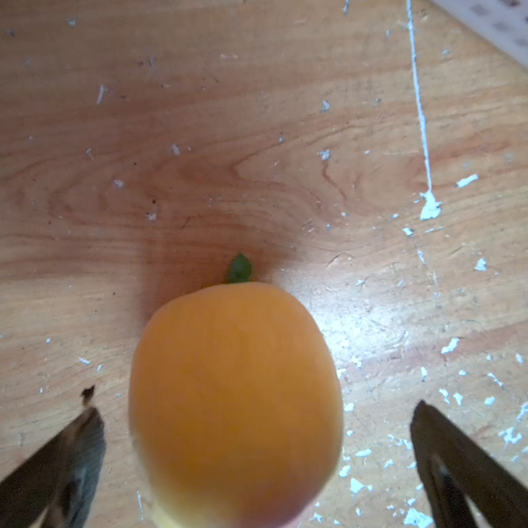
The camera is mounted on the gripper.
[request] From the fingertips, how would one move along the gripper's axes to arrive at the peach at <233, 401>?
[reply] The fingertips will meet the peach at <233, 401> after a gripper-frame move of 0.004 m to the left, 0.023 m up and 0.011 m back.
